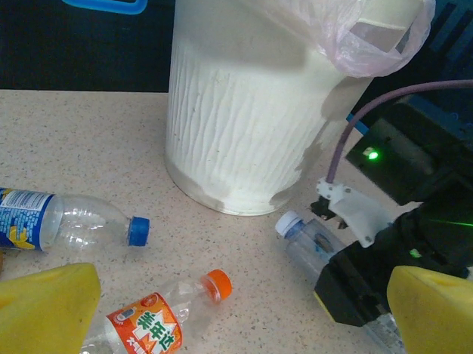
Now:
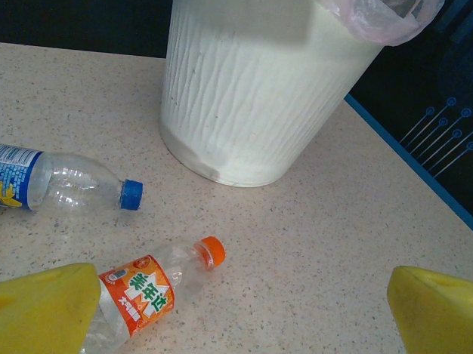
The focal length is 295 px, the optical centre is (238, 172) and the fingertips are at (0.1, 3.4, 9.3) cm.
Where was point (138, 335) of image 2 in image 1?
out of view
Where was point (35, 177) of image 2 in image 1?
[47, 220]
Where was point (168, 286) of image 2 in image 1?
[175, 324]
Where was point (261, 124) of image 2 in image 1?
[261, 156]
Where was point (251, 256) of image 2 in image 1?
[259, 286]
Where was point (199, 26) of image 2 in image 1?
[196, 69]
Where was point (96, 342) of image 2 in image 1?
out of view
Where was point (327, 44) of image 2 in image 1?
[318, 79]
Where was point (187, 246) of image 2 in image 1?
[193, 281]
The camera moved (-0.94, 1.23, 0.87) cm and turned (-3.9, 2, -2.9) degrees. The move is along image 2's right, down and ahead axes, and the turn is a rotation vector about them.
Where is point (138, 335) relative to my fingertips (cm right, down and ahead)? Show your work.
In image 1: out of view, so can't triangulate
Estimated depth ≈ 24.9 cm
Right of the camera ≈ -8.6 cm
Down from the camera ≈ 13.9 cm
From the fingertips = (right, down, depth) - fingertips = (-8.6, 13.9, 24.9) - (0.1, 3.4, 9.3) = (-8.7, 10.5, 15.6) cm
Between the fingers? no
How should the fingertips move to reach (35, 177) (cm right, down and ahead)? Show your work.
In image 1: (47, 220)
Lens distortion: small
Corrected for the turn = (47, 220) rotated by (3.9, -2, 2.9) degrees = (32, 190)
Disparity in y = 190 - 177 = 13 px
Pixels from centre = 190 - 172 = 18 px
Depth = (focal length * move down - pixels from centre * move ahead) / disparity = (295 * 1.23 - 18 * 0.87) / 13 = (362.85 - 15.66) / 13 = 347.19 / 13 = 26.7 cm
Right of the camera ≈ -18.6 cm
Down from the camera ≈ 0.5 cm
From the fingertips = (right, down, depth) - fingertips = (-18.6, 0.5, 26.7) - (0.1, 3.4, 9.3) = (-18.7, -2.9, 17.4) cm
Between the fingers? no
